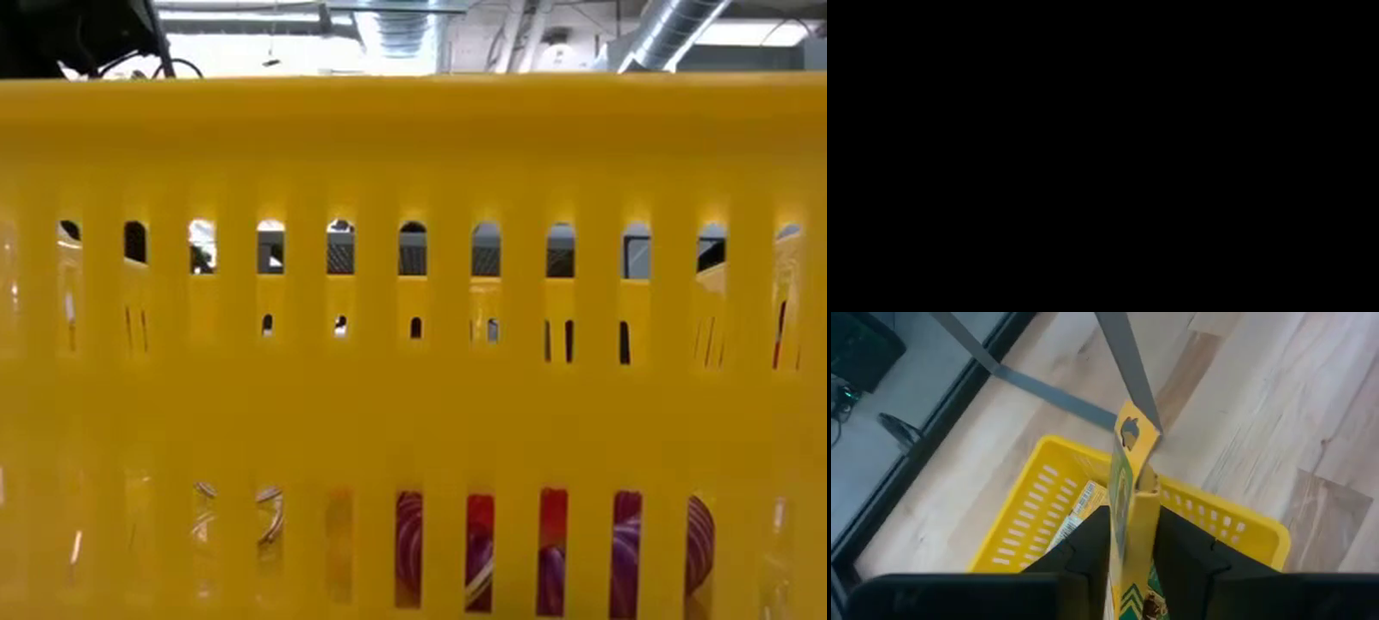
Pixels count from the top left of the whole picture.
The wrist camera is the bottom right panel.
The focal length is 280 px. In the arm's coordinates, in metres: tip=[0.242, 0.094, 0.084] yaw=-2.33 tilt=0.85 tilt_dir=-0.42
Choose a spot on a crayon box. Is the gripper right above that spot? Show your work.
Crayon box: at (1130, 495)
Where the gripper would land: (1132, 516)
Offset right in the picture ≈ 0.008 m
Offset up in the picture ≈ -0.003 m
Picture right, in the arm's axes = (cos(yaw), sin(yaw)) = (cos(-2.33), sin(-2.33)) = (-0.688, -0.725)
Picture up, in the arm's axes = (-sin(yaw), cos(yaw)) = (0.725, -0.688)
Move = offset right × picture right + offset up × picture up = 0.008 × (-0.688, -0.725) + (-0.003) × (0.725, -0.688) = (-0.008, -0.004) m
New position = tip + move = (0.242, 0.094) + (-0.008, -0.004) = (0.234, 0.090) m
Length of the move = √((-0.008)² + (-0.004)²) = 0.009 m
Lined up (within 0.02 m)? 0.009 < 0.02, so yes
